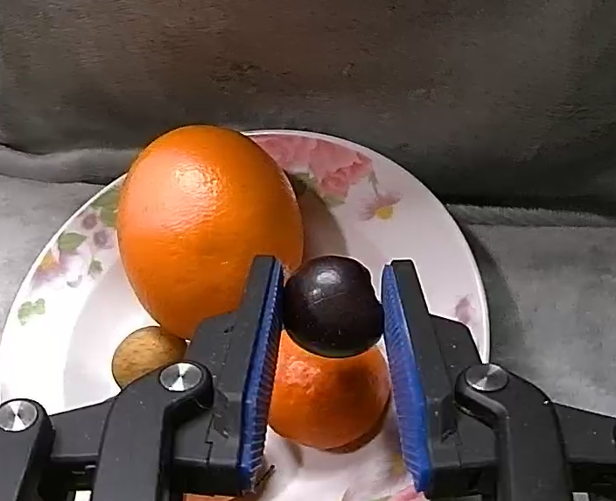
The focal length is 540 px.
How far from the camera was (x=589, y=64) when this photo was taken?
0.450 ft

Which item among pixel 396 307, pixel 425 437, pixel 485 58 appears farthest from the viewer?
pixel 485 58

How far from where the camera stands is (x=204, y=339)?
0.10 m

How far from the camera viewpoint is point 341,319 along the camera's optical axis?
12.0cm

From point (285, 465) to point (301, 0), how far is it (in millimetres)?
149

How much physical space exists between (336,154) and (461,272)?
0.07 m

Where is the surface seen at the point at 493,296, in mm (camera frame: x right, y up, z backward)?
(66, -18, -187)

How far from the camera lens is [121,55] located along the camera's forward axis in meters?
0.20

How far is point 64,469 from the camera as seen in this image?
0.242 feet

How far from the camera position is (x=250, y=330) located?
0.10m

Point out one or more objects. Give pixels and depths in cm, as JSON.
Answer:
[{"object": "floral white plate", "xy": [410, 216], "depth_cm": 18.4}, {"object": "dark purple round fruit", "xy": [332, 306], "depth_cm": 12.0}, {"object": "small brown fruit", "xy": [145, 354], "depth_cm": 17.8}, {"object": "mandarin", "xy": [327, 396], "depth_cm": 14.8}]

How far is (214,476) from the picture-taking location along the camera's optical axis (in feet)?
0.25

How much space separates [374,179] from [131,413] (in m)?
0.14

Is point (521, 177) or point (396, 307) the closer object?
point (396, 307)

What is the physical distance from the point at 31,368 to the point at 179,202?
9.9cm

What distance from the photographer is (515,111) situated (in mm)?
163

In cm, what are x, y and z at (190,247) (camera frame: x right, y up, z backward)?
(-3.5, 0.0, -16.0)

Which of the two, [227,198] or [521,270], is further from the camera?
[521,270]
